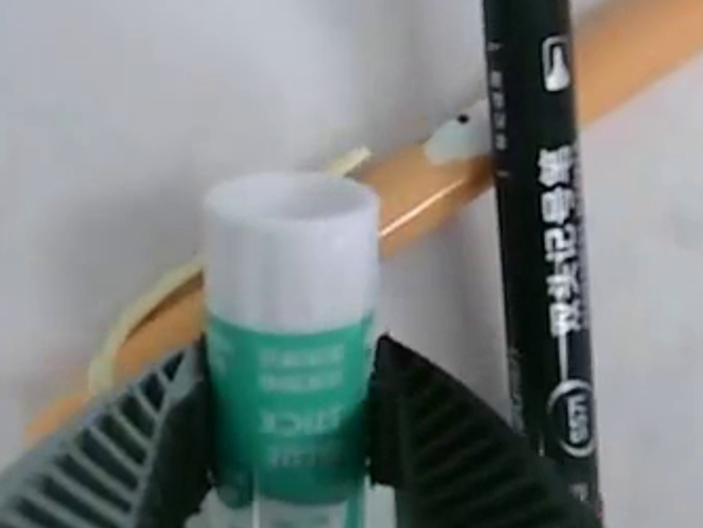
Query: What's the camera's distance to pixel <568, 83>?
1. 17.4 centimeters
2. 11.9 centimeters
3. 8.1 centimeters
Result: 2.
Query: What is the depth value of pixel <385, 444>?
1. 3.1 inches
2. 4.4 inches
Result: 2.
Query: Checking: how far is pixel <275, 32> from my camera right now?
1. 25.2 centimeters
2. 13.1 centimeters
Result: 2.
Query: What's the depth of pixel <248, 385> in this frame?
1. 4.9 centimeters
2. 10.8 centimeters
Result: 2.
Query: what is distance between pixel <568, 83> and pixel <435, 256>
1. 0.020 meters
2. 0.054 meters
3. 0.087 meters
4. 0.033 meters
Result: 4.
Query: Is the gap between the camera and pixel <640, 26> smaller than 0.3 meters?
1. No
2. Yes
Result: 2.
